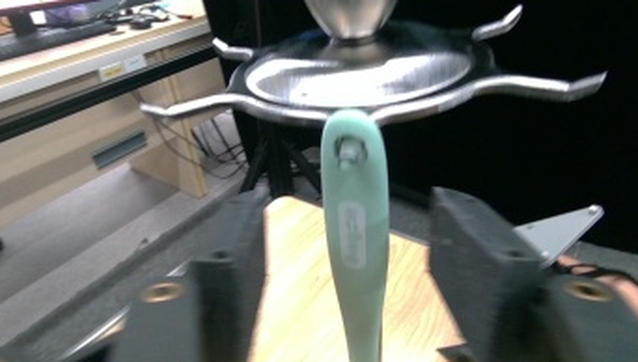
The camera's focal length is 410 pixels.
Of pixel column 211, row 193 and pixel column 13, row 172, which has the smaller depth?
pixel column 13, row 172
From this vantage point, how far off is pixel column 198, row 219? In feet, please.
5.5
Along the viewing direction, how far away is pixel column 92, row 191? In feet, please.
6.3
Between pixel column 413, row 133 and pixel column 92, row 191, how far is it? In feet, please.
5.0
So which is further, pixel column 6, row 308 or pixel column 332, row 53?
pixel column 6, row 308
